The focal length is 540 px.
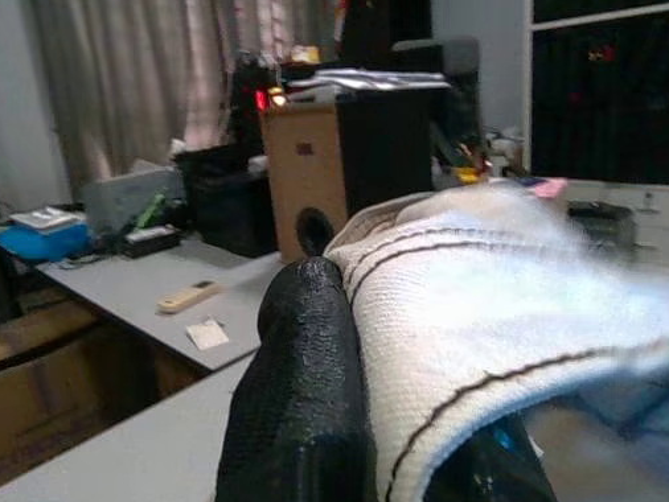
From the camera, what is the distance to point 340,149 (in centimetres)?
95.5

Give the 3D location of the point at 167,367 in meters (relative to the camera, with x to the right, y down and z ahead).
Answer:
(-0.305, 0.213, 0.963)

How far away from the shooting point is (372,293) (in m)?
0.076

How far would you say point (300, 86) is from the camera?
41.75 inches

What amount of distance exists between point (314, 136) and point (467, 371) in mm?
966

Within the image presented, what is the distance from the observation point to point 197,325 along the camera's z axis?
0.936 metres

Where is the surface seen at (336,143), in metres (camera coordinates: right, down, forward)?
(0.001, -0.191, 0.958)

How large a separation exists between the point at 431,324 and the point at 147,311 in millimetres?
1026

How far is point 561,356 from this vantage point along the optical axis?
2.57 inches

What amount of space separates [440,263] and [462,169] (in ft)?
4.273

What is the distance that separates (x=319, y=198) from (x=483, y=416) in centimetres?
98.7

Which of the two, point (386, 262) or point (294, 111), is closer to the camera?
point (386, 262)

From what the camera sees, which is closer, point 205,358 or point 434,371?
point 434,371

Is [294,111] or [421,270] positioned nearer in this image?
[421,270]

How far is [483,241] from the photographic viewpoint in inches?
3.54

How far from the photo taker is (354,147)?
0.971m

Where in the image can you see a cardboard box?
(25, 406)

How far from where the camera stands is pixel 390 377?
0.063m
